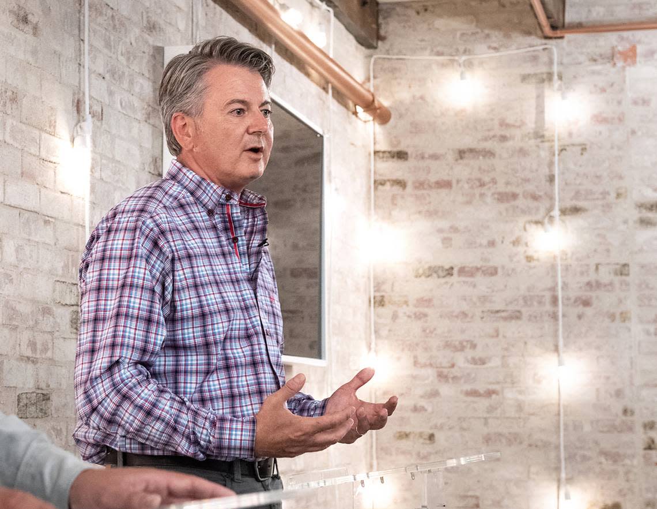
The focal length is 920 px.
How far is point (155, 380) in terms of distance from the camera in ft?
5.47

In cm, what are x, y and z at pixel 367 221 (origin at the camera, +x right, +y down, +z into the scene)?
(23, -19, 527)

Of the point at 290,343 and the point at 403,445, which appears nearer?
the point at 290,343

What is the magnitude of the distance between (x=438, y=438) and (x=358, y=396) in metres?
0.51

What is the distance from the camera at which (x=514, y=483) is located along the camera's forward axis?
4.88 m

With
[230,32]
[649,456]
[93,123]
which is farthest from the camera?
[649,456]

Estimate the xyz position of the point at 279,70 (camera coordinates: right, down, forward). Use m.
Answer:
(-0.22, -0.83, 4.12)

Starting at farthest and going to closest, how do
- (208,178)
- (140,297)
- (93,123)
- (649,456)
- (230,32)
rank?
1. (649,456)
2. (230,32)
3. (93,123)
4. (208,178)
5. (140,297)

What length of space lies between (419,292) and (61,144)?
2954 millimetres

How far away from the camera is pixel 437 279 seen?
514cm

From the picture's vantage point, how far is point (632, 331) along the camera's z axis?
16.0 ft

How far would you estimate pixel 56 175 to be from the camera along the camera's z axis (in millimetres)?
2508

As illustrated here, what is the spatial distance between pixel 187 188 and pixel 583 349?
11.5ft

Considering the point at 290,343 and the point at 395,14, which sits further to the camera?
the point at 395,14

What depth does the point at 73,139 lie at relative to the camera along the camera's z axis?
2.61 metres

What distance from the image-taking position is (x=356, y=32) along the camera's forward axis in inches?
203

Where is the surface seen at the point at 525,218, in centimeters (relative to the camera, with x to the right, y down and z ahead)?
(109, -20, 509)

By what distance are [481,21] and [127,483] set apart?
4836mm

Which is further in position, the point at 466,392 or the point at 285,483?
the point at 466,392

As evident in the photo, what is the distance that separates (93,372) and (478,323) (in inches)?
144

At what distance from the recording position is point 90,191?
2672mm

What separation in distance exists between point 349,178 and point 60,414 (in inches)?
110

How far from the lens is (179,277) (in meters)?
1.77
